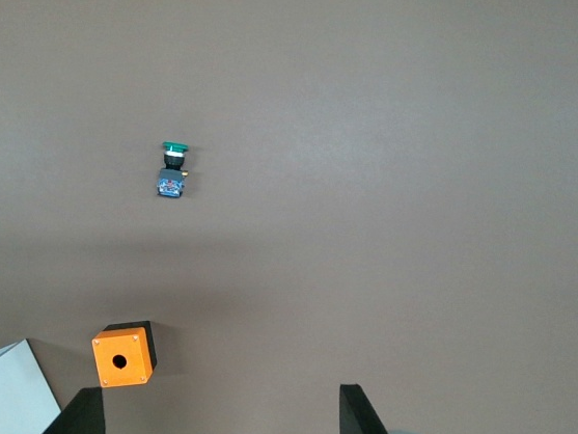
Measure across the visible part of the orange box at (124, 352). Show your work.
Physical span ≈ 9.2 cm
Endpoints: (120, 324), (129, 384)
Apparent span = √((129 - 120)² + (384 - 324)²) = 61 px
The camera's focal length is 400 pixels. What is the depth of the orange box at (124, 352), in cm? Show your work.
Depth = focal length × physical span / apparent span = 400 × 9.2 / 61 = 60.3 cm
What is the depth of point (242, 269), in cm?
63.0
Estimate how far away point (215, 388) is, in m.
0.665
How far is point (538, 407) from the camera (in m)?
0.648
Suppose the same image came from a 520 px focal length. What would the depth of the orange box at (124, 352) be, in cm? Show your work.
Depth = focal length × physical span / apparent span = 520 × 9.2 / 61 = 78.4 cm
